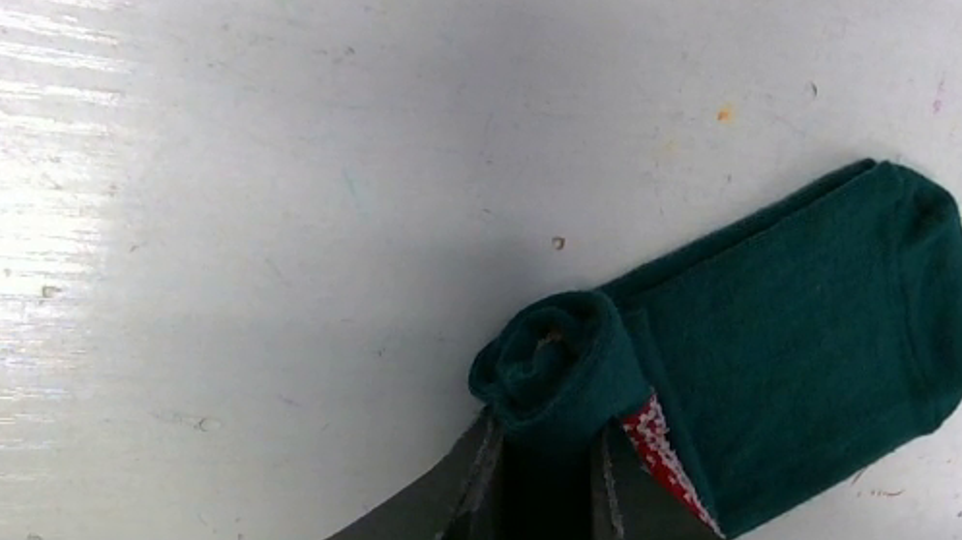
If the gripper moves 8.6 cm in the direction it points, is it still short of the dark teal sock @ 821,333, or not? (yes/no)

No

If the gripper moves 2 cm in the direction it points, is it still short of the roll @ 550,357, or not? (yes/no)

No

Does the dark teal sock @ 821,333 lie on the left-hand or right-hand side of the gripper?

Right

